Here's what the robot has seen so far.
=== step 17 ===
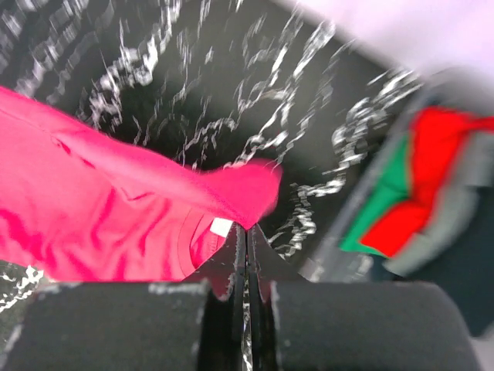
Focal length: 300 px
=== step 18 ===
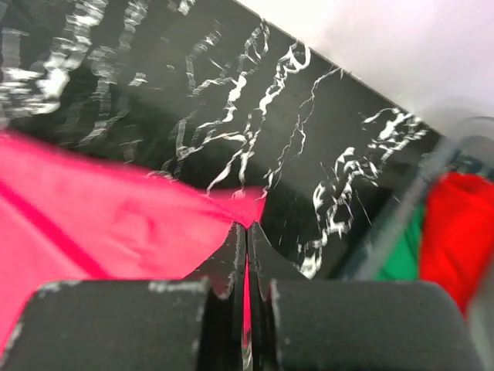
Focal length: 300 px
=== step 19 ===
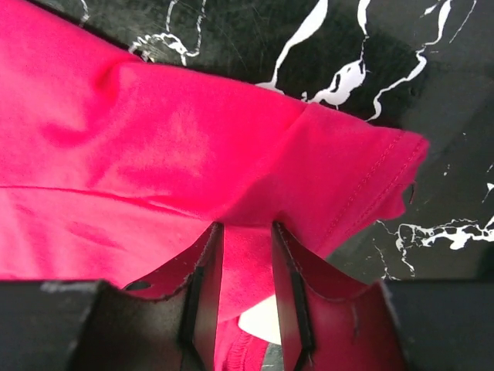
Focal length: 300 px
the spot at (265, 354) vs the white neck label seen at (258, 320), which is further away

the spot at (265, 354)

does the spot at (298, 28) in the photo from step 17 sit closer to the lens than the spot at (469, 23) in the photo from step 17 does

no

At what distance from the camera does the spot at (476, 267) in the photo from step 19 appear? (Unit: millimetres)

about 159 millimeters

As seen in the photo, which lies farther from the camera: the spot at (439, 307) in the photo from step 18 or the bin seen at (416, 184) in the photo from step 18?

the bin seen at (416, 184) in the photo from step 18

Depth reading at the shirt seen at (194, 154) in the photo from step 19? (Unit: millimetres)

about 139 millimeters

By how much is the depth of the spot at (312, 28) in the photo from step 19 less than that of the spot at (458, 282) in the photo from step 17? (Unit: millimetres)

250 millimeters

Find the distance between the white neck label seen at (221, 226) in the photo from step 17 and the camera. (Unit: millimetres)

about 429 millimeters

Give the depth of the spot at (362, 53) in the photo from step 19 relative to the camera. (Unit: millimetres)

about 125 millimeters

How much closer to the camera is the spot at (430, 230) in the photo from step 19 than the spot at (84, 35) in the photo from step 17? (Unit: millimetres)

284 millimeters

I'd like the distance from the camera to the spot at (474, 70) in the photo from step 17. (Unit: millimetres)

about 377 millimeters

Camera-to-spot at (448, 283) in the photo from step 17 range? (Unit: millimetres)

about 374 millimeters

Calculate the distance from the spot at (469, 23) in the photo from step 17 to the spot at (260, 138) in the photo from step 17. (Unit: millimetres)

about 276 millimeters

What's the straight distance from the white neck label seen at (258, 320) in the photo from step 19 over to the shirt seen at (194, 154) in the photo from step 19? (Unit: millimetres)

about 97 millimeters

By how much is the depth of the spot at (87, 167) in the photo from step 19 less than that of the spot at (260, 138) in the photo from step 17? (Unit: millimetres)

302 millimeters

